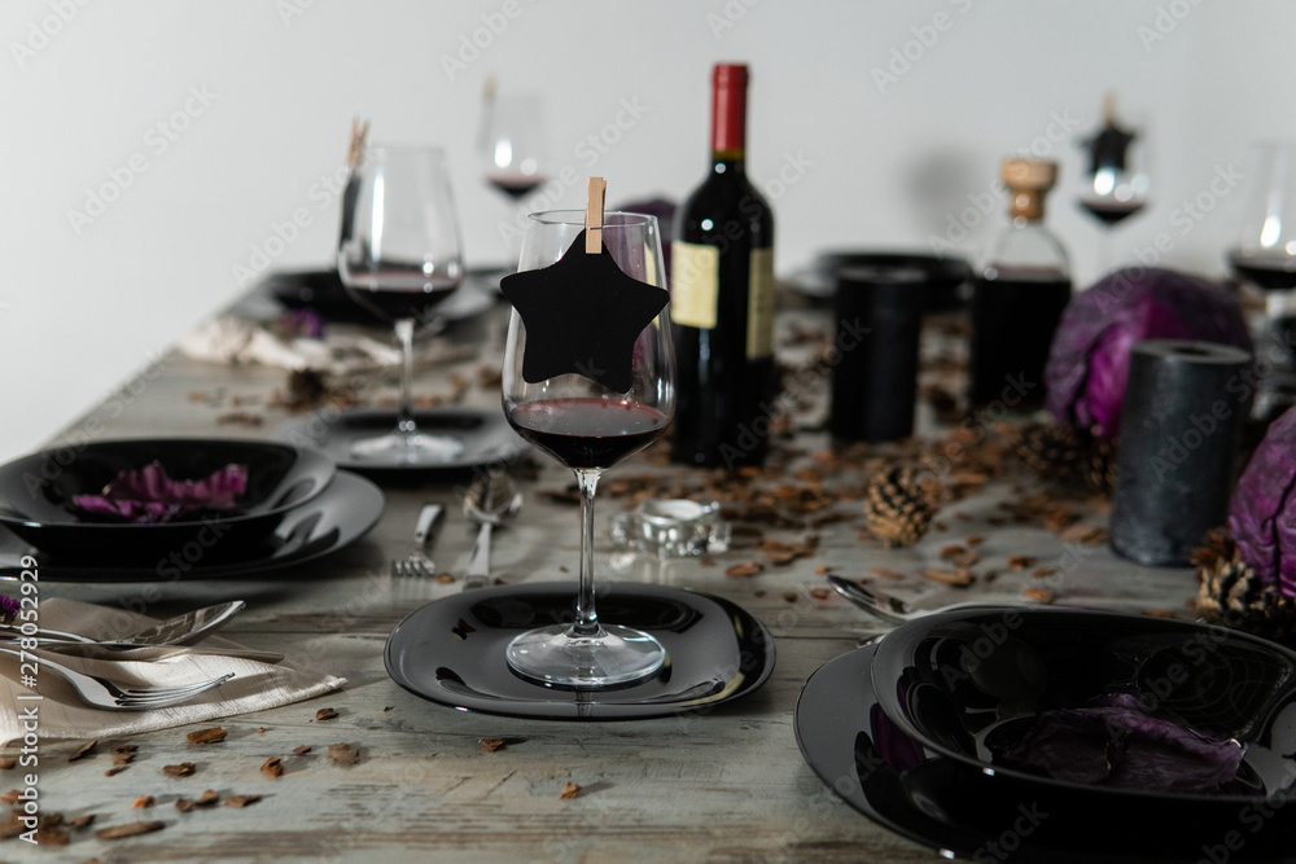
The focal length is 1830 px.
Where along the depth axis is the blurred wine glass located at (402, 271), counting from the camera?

1.26m

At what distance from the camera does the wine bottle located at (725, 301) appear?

1.25m

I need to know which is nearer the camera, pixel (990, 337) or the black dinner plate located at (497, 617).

The black dinner plate located at (497, 617)

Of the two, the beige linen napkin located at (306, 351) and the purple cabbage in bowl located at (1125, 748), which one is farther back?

The beige linen napkin

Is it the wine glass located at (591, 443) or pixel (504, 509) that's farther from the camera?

Pixel (504, 509)

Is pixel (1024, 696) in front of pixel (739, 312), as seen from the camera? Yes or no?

Yes

